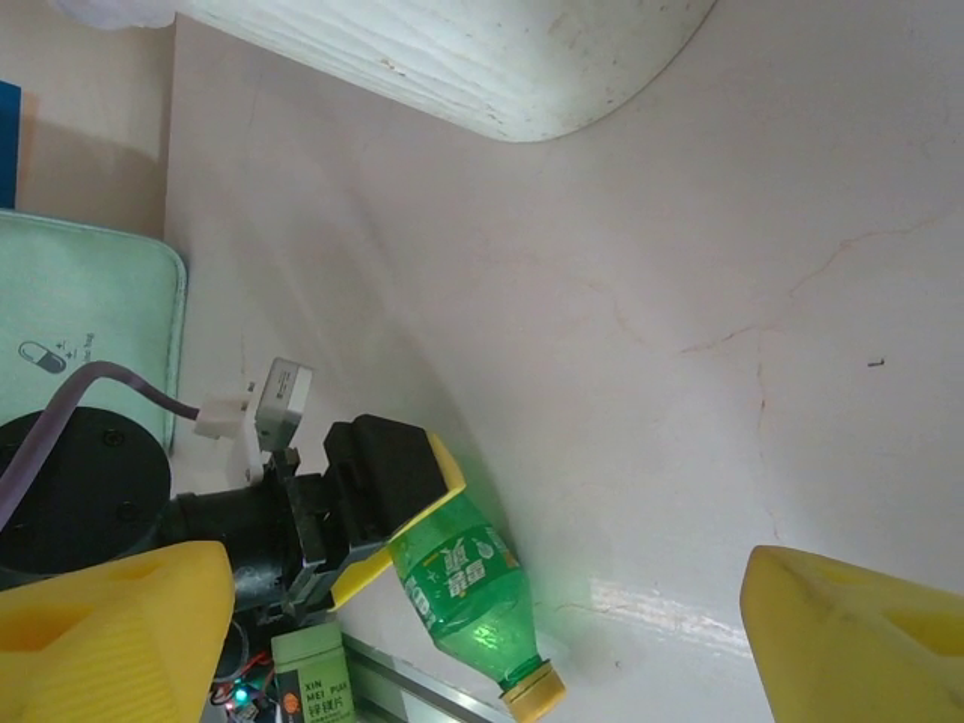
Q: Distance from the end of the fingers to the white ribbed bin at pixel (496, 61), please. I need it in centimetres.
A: about 23.0 cm
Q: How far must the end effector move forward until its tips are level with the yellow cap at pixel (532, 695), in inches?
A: about 4.5 in
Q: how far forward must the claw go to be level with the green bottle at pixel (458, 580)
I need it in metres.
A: about 0.154 m
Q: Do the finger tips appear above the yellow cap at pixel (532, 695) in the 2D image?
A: yes
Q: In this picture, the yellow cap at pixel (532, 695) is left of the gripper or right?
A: right
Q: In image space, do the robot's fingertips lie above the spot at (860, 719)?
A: yes
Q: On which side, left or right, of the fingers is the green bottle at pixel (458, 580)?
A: left
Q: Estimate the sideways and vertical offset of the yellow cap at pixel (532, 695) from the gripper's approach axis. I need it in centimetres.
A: right: 2.4 cm / down: 20.2 cm
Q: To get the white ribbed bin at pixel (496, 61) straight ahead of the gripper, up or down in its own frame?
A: up
